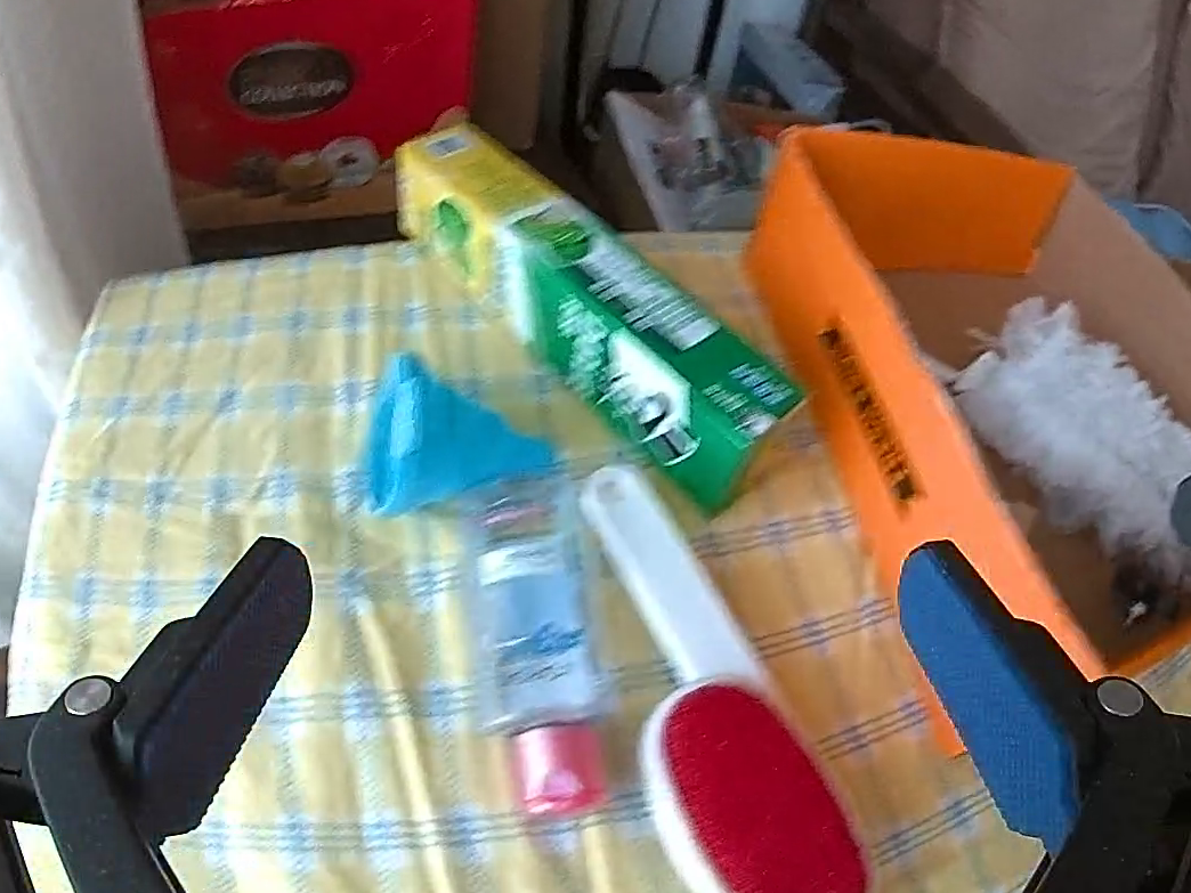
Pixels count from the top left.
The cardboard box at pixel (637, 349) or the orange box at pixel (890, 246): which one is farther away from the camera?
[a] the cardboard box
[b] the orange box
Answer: [b]
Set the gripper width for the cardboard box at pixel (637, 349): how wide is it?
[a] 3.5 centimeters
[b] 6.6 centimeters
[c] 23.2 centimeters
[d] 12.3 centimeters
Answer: [b]
